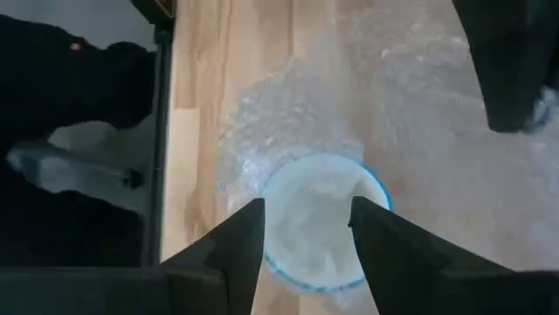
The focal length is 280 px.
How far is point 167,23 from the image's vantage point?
0.326m

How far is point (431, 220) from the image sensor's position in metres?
0.264

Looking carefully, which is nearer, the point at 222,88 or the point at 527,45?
the point at 527,45

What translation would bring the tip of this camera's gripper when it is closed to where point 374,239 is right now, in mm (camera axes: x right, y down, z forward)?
(18, 6, -25)

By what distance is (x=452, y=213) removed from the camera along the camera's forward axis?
0.263 meters

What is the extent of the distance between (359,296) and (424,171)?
0.433 ft

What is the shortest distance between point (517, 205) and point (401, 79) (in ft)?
0.523

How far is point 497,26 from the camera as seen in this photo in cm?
10.5

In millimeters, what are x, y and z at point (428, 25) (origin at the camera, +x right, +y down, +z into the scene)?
(157, -142, 299)

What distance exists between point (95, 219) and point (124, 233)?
0.040m

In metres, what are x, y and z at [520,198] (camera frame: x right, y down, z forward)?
(0.221, 0.036, 0.259)

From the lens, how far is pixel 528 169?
0.861 ft

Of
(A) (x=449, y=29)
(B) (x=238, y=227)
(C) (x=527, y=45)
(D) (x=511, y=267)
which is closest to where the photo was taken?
(B) (x=238, y=227)

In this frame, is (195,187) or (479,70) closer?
(479,70)

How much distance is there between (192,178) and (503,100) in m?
0.263

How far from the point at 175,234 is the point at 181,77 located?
0.172m

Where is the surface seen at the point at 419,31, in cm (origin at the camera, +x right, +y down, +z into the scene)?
(14.8, -13.5, 29.9)

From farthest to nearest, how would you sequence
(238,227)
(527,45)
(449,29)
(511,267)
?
1. (449,29)
2. (511,267)
3. (527,45)
4. (238,227)

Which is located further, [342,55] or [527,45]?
[342,55]

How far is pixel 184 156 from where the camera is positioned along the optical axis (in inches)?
11.88

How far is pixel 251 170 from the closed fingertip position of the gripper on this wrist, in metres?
0.187

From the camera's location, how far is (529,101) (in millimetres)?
107

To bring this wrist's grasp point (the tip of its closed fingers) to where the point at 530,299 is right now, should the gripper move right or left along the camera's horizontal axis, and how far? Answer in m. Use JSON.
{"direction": "right", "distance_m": 0.024}

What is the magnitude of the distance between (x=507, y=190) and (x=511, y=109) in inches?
7.87

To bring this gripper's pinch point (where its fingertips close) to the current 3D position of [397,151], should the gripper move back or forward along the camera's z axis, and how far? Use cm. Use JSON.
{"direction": "forward", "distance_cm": 17.0}

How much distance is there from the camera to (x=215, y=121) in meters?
0.305

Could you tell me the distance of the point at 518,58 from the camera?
0.103 m
